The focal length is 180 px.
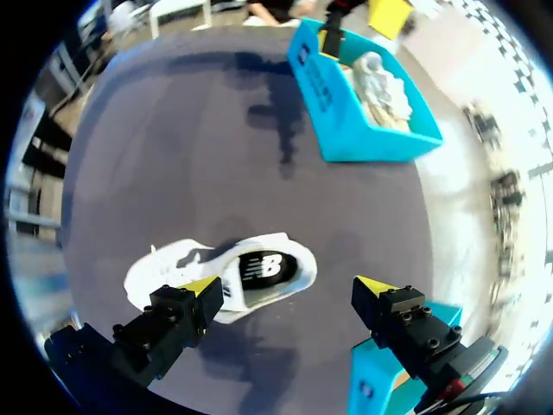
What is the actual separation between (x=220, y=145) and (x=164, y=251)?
20.0cm

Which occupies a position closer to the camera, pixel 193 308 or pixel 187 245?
pixel 193 308

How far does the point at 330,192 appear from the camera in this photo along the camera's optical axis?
0.338 m

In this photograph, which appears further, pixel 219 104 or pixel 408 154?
pixel 408 154

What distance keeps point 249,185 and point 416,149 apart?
370 mm

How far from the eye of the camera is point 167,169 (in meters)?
0.261

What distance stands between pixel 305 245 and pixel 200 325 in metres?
0.249

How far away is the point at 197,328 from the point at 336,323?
320 mm

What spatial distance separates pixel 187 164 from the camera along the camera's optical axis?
0.893ft

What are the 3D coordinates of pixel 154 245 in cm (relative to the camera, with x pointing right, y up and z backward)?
(-22.2, -5.5, -23.7)

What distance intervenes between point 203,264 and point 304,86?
0.402 meters

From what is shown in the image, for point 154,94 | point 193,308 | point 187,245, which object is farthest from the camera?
point 154,94

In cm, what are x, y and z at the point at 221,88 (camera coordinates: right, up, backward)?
(-14.6, 27.0, -31.0)

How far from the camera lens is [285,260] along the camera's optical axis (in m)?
0.255

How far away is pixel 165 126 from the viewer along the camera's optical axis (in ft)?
0.877

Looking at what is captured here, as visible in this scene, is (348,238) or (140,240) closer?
(140,240)

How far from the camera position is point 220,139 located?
295 millimetres

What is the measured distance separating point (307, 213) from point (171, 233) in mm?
235

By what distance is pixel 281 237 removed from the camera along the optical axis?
29.0cm

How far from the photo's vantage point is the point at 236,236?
0.280 meters

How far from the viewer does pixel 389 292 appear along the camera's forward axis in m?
0.072

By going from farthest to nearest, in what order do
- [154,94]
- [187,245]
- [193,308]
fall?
1. [154,94]
2. [187,245]
3. [193,308]

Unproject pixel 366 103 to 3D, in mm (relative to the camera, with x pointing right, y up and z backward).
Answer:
(199, 278, -372)
